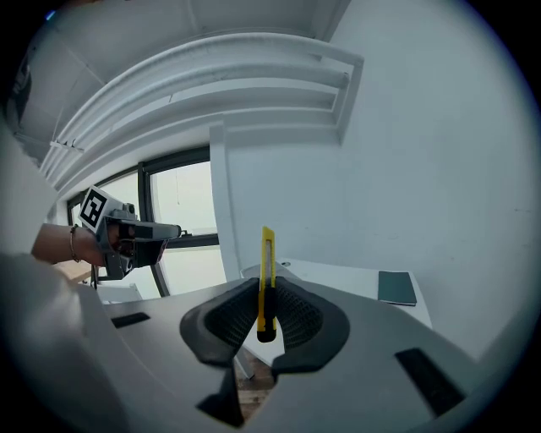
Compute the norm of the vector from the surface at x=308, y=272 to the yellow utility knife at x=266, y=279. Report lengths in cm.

63.5

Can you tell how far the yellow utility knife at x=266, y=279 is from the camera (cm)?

11.0

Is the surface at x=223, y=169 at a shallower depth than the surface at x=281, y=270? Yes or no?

No

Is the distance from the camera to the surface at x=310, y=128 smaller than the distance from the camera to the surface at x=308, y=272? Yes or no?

No

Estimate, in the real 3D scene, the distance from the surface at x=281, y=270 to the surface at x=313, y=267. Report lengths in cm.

23.8

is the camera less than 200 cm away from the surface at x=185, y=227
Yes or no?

Yes

